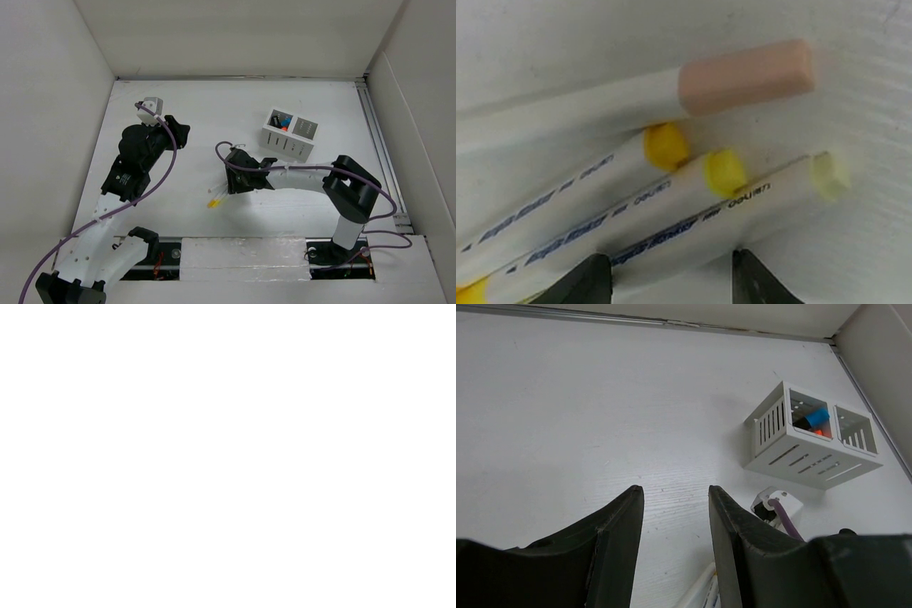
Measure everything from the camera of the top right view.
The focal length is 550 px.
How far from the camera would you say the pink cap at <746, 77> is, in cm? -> 12.0 cm
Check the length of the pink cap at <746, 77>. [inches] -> 1.2 in
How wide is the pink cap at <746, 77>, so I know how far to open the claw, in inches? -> 0.5 in
